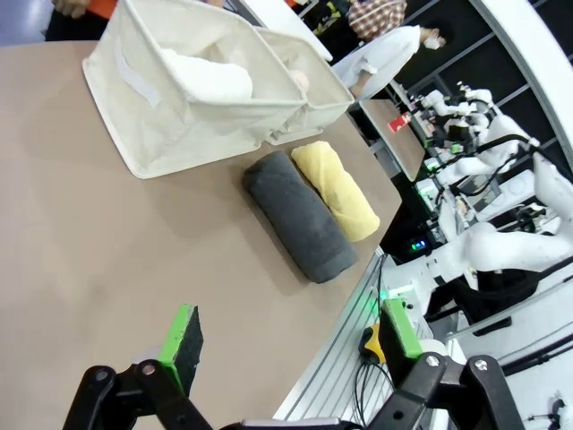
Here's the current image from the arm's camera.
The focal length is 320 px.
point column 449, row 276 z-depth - 0.90 m
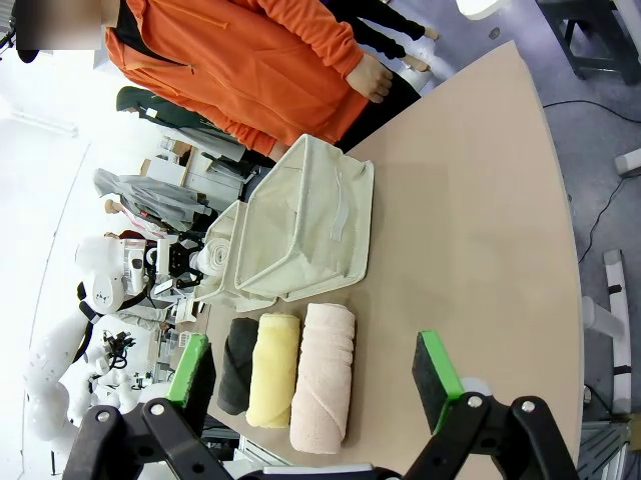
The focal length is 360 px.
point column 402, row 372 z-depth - 0.43 m
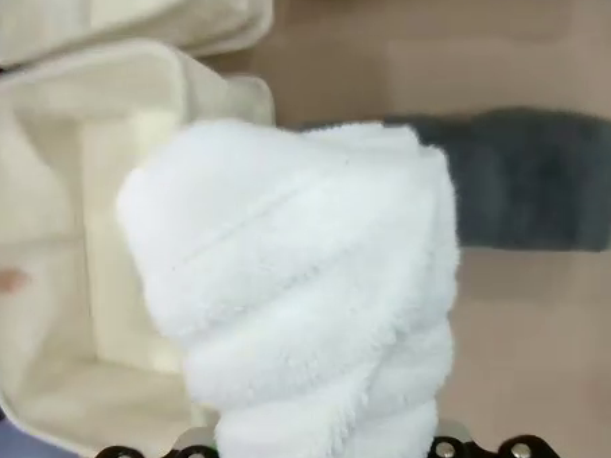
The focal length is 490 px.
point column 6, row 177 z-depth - 0.37 m
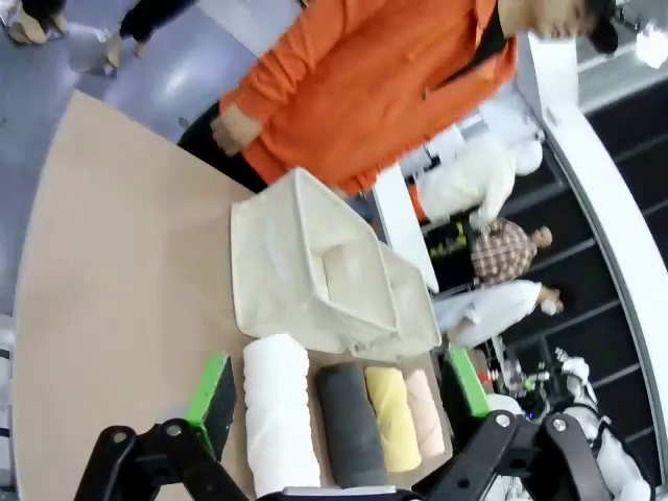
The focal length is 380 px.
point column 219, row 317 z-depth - 0.49 m
